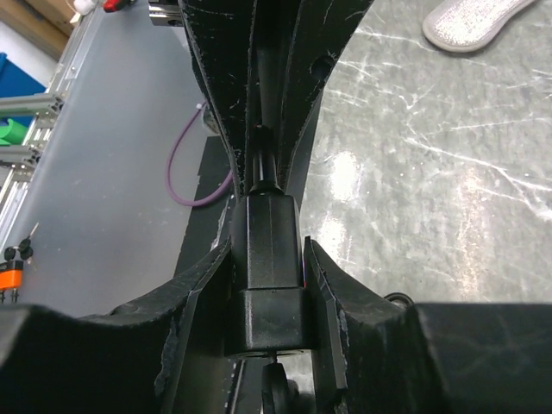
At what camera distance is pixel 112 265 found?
49.9cm

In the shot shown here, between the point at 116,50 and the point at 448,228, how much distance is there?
701mm

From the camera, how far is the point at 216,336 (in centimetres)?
10.6

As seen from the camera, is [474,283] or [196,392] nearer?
[196,392]

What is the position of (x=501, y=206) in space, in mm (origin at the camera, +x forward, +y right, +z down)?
(355, 231, 2)

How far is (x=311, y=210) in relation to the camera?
0.43 m

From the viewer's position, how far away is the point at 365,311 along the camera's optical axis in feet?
0.24

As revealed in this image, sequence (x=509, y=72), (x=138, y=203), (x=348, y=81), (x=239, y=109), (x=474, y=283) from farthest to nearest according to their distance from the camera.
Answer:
(x=138, y=203)
(x=348, y=81)
(x=509, y=72)
(x=474, y=283)
(x=239, y=109)

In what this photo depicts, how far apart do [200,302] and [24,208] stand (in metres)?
0.70

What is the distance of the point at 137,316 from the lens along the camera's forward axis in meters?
0.07

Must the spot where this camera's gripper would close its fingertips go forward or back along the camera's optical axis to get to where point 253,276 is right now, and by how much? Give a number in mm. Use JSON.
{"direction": "back", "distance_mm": 49}

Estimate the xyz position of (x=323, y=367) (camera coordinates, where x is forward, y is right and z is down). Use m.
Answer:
(0.083, 0.010, 0.040)

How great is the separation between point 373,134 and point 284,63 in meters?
0.35

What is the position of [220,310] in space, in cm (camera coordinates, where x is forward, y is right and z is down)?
(11.1, -2.0, 3.5)

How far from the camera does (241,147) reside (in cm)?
13.0

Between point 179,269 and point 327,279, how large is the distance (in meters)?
0.40

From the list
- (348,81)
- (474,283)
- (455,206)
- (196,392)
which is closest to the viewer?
(196,392)

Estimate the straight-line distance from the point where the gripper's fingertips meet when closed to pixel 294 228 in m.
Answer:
0.04

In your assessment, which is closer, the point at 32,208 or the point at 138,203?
the point at 138,203

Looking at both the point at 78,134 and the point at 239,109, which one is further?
the point at 78,134

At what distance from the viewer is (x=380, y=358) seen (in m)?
0.04

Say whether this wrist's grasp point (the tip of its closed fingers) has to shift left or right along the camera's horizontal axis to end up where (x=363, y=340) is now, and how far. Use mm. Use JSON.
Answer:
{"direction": "right", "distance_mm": 16}

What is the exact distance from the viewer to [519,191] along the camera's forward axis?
1.161 ft

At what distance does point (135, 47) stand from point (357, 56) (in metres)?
0.45

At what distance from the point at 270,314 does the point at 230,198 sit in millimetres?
380

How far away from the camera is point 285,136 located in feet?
0.42

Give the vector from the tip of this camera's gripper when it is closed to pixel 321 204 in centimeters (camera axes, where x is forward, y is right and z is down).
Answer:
(27.6, 5.4, -1.9)
